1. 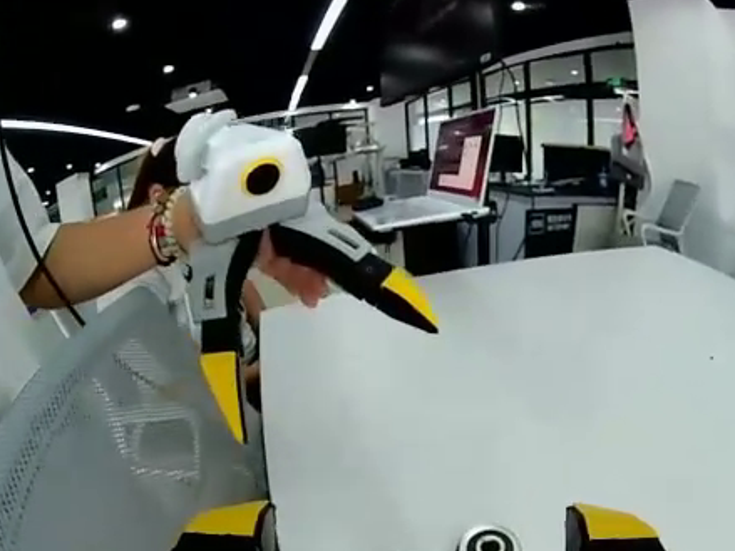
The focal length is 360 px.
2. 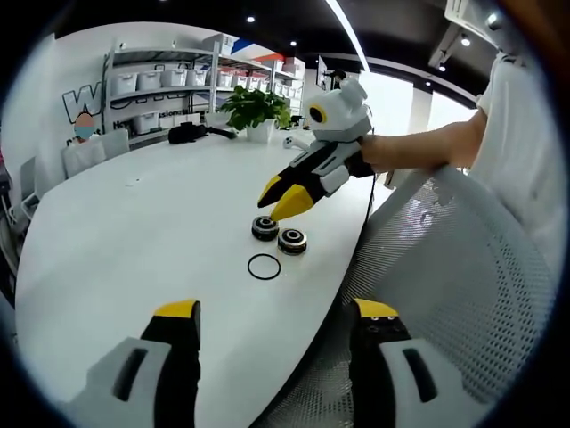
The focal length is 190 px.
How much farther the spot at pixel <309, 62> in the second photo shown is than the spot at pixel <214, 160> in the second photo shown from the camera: 146.3in.
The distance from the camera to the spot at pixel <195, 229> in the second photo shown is 11.4in.
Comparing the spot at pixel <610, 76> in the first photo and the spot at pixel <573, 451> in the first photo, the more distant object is the spot at pixel <610, 76> in the first photo.
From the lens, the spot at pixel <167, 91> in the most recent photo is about 61.8in away.
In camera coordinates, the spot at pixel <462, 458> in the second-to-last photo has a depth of 10.6in.
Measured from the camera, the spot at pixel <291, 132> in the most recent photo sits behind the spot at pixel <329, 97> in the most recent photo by 46.2in.
